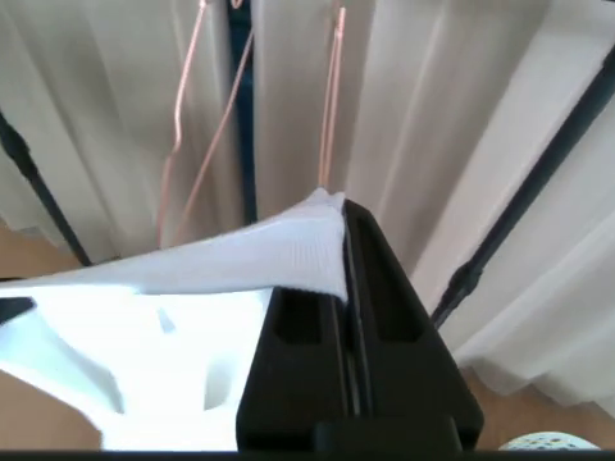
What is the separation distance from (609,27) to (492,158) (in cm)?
20.4

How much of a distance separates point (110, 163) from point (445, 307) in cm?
80.8

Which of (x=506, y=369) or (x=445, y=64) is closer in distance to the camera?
(x=445, y=64)

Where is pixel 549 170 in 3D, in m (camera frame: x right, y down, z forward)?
(0.222, -0.055, 0.384)

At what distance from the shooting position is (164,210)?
101.3 cm

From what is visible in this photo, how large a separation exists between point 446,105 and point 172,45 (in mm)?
458

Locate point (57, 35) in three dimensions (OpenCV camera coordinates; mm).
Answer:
(-444, -346, 728)

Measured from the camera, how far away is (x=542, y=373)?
1093mm

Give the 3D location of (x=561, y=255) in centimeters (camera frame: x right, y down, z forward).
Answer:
(45.2, 4.5, 74.1)

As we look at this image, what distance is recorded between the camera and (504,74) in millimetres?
533

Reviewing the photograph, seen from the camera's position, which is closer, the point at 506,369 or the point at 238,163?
the point at 238,163

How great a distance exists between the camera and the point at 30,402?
1190 mm

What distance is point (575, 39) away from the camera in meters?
0.493

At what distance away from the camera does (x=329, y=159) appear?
776 mm

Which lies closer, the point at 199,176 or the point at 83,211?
the point at 199,176

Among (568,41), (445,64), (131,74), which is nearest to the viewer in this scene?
(568,41)

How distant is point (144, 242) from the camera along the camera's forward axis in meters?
1.237

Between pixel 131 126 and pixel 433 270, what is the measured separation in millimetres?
689

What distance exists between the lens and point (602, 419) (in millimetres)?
1266

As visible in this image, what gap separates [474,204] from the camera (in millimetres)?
715

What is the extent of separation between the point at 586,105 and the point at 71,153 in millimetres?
1051

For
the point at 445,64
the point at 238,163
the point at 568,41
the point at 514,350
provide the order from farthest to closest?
1. the point at 514,350
2. the point at 238,163
3. the point at 445,64
4. the point at 568,41

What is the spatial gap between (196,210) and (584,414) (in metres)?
1.300
